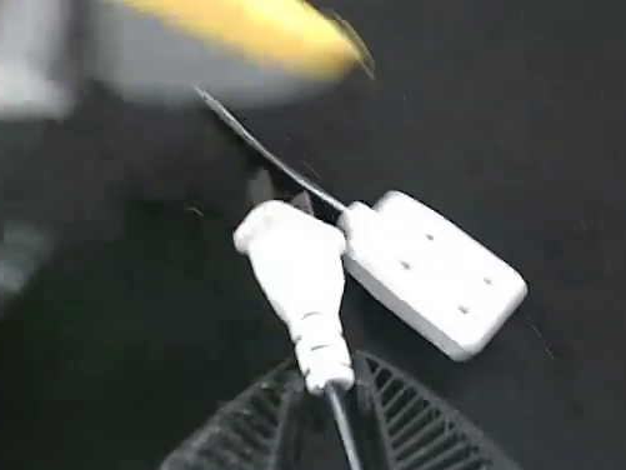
- Which is nearer to us in this shot, the white plug @ (293,249) or the white outlet socket block @ (412,259)?
= white plug
- Any idea how wide the white outlet socket block @ (412,259) is? Answer in cm. Leave out the unit.
= 3.3
